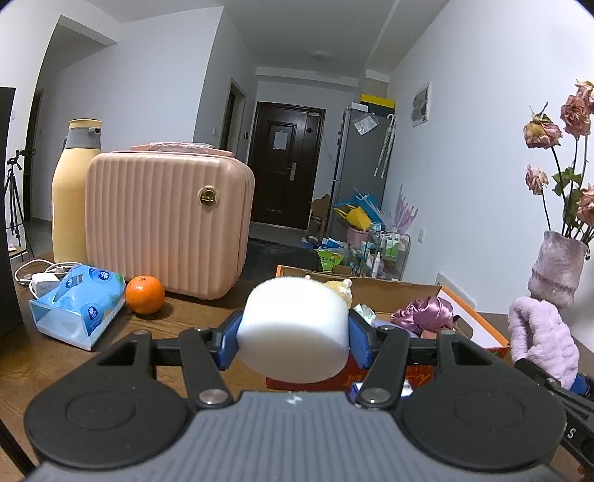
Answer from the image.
Query: If a crop mistakenly cut the yellow flask out of the photo, which half was removed, right or left?
Result: Left.
Query: Pushing the blue tissue pack away from the white round sponge: right or left, camera view?
Result: Left.
Query: Reading across the image the way English is read, which one comes earlier, the yellow flask or the white round sponge?
Result: The yellow flask.
Query: On which side should I place a label so it sits over the pink ribbed case at (167, 223), left or right?
Result: Left.
Query: Compared with the yellow flask, does the white round sponge need the focus ring turned more toward infinity?
Result: No.
Query: A hand reaching in from which edge of the photo is more likely to knock the orange cardboard box at (486, 336), right or left?
Result: Right.
